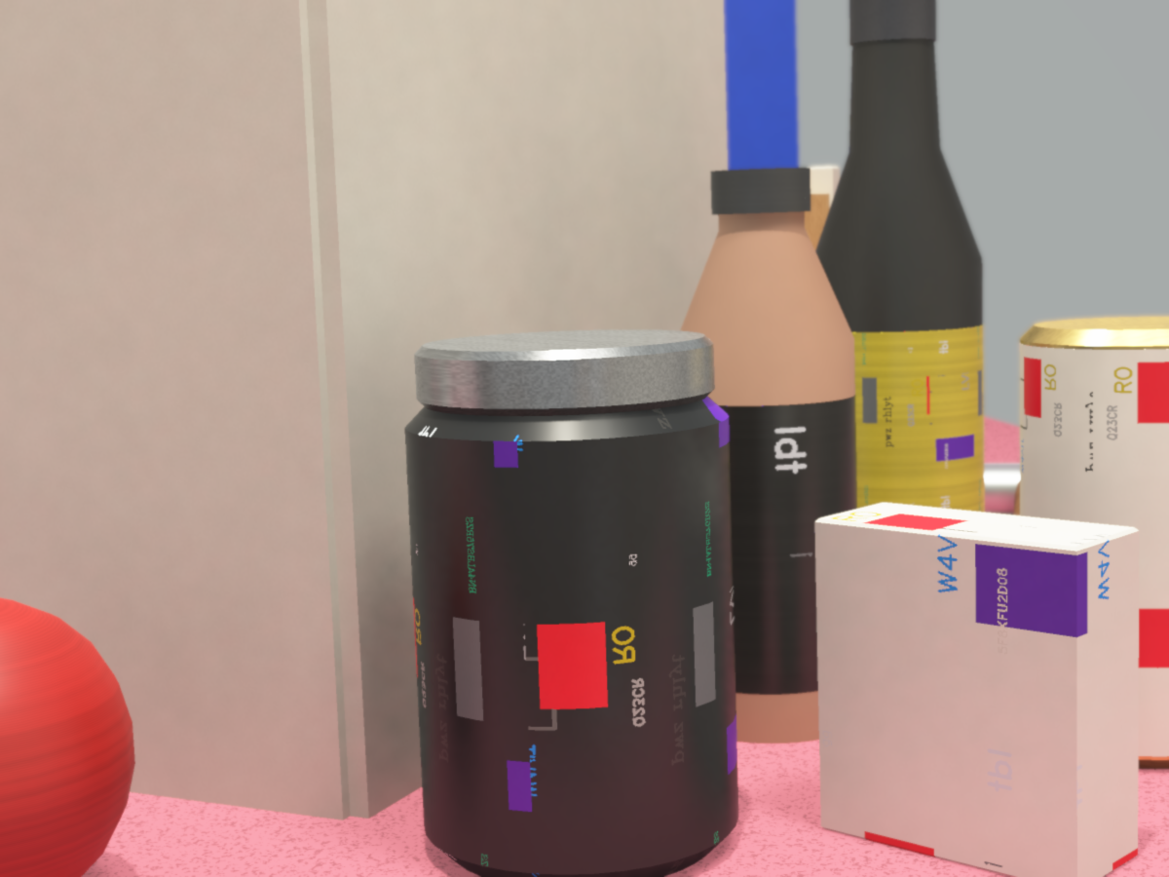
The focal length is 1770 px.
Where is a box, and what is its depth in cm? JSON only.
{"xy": [980, 687], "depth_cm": 41.6}
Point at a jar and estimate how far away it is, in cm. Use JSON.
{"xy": [573, 602], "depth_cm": 40.4}
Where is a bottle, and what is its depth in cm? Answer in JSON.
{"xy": [776, 434], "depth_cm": 51.6}
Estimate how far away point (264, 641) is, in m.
0.48
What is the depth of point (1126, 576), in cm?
41.3
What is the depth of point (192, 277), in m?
0.47
